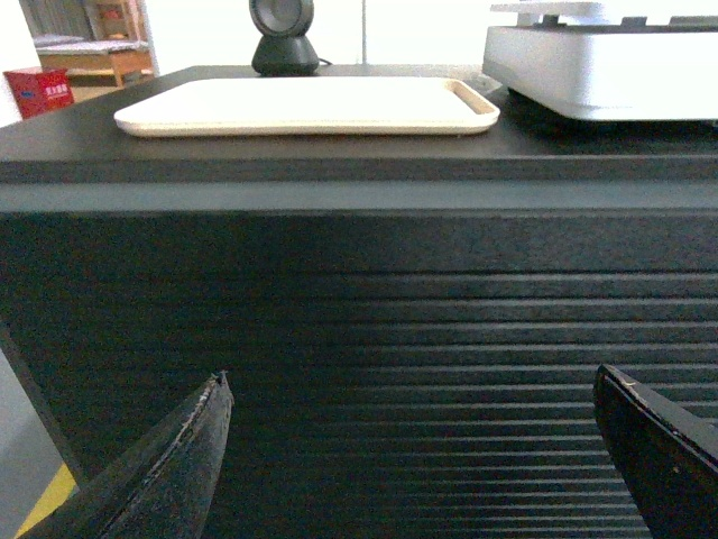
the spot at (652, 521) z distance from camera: 3 inches.
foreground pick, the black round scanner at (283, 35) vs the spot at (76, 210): The spot at (76, 210).
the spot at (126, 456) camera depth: 3 inches.
